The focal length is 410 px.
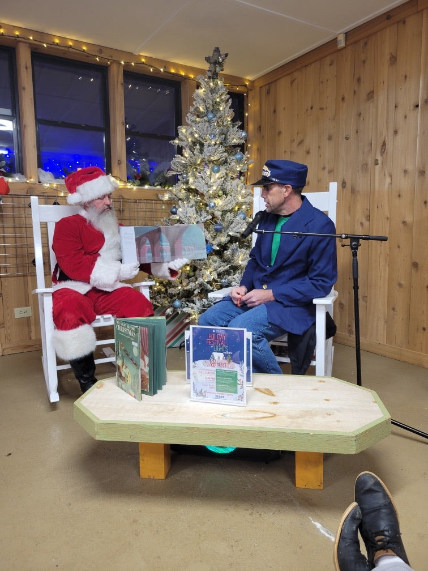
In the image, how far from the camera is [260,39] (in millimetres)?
3105

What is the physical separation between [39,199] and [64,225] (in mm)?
998

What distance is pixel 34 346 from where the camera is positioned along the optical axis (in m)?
3.14

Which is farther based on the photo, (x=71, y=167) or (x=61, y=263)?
(x=71, y=167)

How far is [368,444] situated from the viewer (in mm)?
1212

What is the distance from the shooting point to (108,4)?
2617 mm

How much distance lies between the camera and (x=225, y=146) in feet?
10.00

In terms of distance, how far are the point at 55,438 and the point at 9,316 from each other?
4.97ft

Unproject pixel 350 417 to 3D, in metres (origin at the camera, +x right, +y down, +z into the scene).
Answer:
(0.42, 0.41, 1.28)

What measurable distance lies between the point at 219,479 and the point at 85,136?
9.65 feet

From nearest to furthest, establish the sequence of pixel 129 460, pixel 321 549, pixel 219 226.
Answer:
pixel 321 549
pixel 129 460
pixel 219 226

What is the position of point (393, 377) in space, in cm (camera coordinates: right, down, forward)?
(109, 56, 250)

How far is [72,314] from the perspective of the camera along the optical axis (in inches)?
81.9

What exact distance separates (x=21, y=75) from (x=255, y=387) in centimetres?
283

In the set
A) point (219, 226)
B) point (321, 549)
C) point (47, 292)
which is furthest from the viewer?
point (219, 226)

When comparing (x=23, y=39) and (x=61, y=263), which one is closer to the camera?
(x=61, y=263)

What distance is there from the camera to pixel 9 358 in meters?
2.95

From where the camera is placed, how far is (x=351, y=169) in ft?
10.1

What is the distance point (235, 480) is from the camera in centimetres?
151

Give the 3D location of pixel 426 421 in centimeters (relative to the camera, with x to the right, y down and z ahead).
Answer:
(101, 64, 195)

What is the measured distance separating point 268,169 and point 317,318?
29.1 inches

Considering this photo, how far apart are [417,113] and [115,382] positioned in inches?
95.7

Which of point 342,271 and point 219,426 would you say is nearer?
point 219,426
